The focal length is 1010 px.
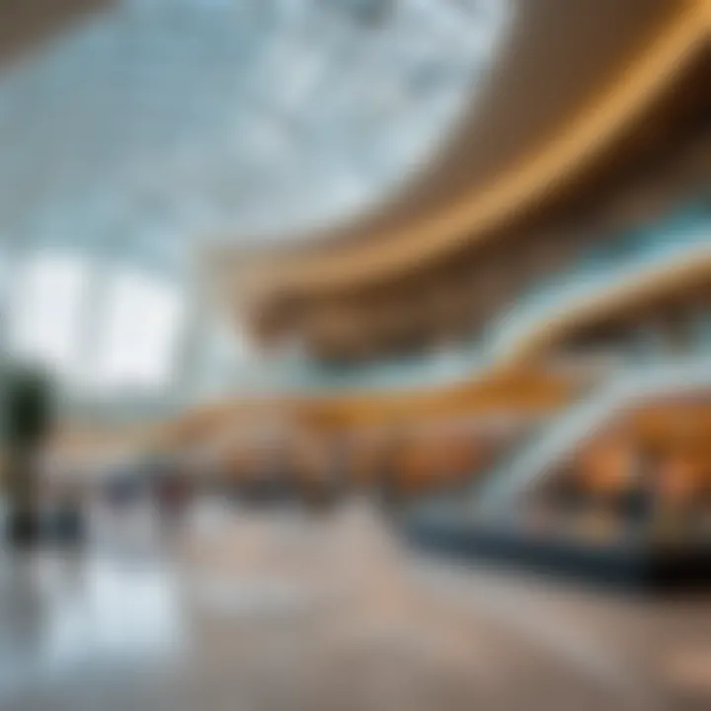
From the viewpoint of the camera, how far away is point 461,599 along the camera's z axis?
9414 mm

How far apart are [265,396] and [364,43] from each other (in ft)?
53.1

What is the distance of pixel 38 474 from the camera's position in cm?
1728

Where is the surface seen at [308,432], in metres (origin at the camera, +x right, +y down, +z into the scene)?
(-1.39, 2.27, 29.97)

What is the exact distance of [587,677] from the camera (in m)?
6.33

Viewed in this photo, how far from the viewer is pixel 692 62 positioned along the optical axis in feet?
44.2

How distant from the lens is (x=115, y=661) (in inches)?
272

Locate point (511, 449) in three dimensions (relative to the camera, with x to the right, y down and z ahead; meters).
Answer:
(3.14, 1.90, 20.34)

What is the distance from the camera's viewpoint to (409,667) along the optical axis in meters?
6.70

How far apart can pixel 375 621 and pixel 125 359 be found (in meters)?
32.7

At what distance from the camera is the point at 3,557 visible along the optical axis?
532 inches

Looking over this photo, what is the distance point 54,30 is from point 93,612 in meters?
4.93

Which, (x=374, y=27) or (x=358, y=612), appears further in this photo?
(x=374, y=27)

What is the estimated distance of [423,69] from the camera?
1761cm

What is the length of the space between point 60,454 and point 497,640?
76.8 feet

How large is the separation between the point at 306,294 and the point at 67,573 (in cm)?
2304

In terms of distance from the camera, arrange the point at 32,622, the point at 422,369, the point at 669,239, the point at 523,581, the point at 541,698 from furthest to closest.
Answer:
the point at 422,369, the point at 669,239, the point at 523,581, the point at 32,622, the point at 541,698

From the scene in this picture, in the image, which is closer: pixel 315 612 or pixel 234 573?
pixel 315 612

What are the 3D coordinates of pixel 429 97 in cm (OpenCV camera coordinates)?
(138, -485, 1895)

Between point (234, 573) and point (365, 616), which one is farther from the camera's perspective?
point (234, 573)

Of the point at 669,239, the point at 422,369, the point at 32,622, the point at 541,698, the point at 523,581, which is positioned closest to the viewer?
the point at 541,698

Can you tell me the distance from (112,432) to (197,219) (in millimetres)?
7740

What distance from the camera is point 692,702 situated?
576 centimetres
